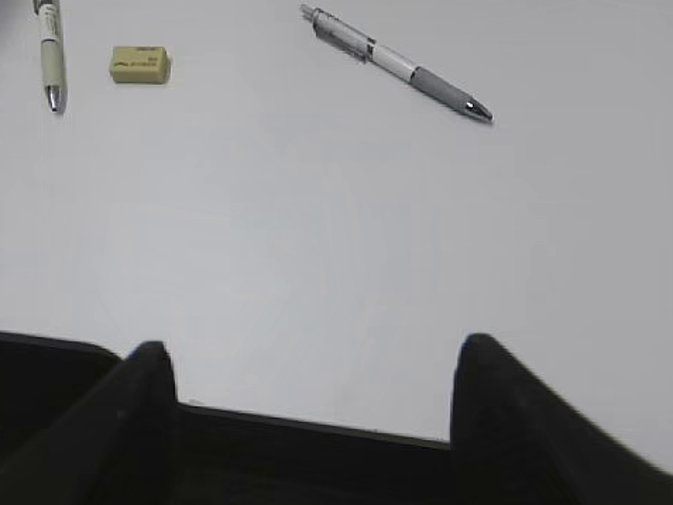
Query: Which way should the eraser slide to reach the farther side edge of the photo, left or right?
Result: right
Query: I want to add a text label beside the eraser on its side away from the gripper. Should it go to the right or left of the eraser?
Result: left
